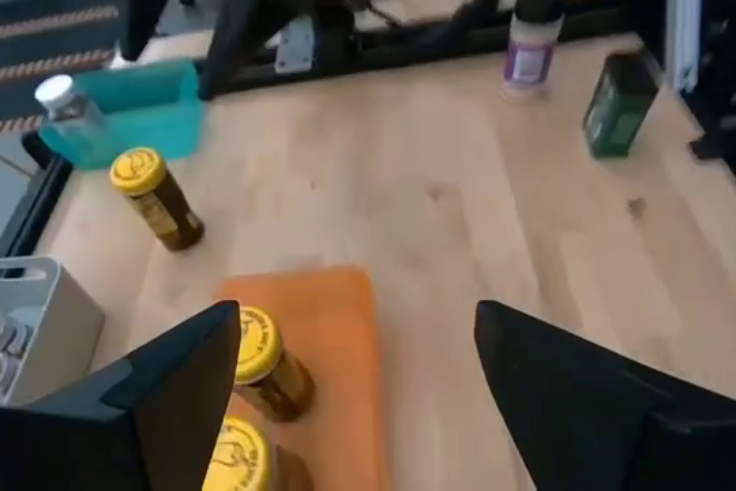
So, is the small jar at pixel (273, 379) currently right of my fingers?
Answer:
No
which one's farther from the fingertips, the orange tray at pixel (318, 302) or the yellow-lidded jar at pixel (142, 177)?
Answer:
The yellow-lidded jar
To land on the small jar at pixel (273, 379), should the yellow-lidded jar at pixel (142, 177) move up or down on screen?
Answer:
Down
